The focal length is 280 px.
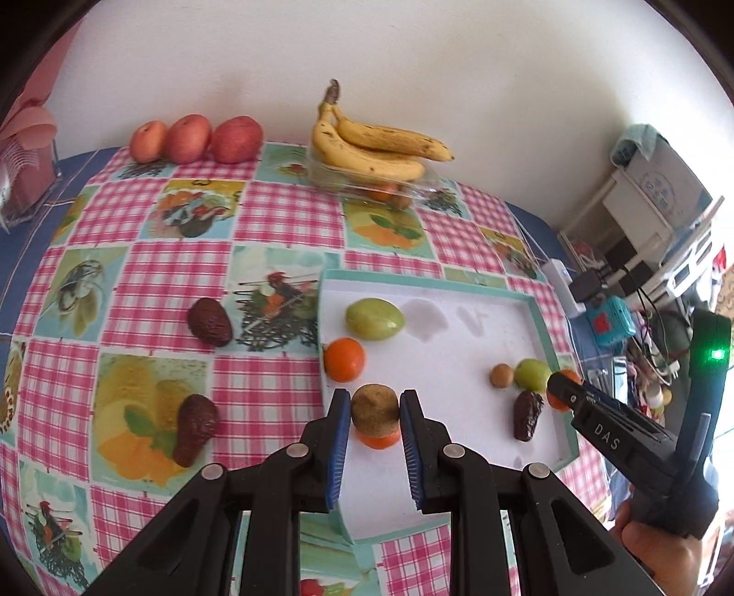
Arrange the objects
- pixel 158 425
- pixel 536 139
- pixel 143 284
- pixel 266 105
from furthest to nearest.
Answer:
pixel 536 139 → pixel 266 105 → pixel 143 284 → pixel 158 425

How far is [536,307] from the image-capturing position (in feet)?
1.099

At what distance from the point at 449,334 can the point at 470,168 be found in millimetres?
387

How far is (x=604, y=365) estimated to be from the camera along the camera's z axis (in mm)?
398

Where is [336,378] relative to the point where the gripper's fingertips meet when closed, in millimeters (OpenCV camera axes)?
(-27, 8, 82)

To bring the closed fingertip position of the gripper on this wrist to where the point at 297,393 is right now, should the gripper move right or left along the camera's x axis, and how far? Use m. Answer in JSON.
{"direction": "left", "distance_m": 0.059}

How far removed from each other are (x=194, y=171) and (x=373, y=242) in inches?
10.95

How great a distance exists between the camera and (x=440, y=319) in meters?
0.300

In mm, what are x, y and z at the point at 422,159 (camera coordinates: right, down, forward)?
(74, -240, 358)

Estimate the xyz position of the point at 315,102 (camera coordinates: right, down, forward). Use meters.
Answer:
(-0.089, -0.348, 0.336)

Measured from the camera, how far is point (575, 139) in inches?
15.54

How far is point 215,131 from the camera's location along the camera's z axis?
280mm

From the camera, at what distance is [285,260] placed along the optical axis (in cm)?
26.9

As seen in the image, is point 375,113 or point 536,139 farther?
point 536,139

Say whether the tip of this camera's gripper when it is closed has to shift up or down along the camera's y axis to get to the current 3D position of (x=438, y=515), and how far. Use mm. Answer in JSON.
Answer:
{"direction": "down", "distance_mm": 130}

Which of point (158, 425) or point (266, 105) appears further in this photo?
point (266, 105)

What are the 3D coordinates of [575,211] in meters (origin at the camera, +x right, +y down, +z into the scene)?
(0.556, -0.306, 0.578)

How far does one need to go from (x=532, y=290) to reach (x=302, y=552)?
1.459 feet

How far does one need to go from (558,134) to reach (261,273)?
62.3 centimetres

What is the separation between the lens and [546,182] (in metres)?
0.504

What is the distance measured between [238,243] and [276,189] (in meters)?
0.111

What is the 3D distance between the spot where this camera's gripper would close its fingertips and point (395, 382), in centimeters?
12.0

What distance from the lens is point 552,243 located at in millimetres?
549

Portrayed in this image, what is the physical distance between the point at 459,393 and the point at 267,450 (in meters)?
0.184

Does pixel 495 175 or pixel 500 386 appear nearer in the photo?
pixel 500 386

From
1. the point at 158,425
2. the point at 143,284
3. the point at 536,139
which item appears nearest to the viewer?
the point at 158,425

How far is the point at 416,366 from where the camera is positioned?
0.857ft
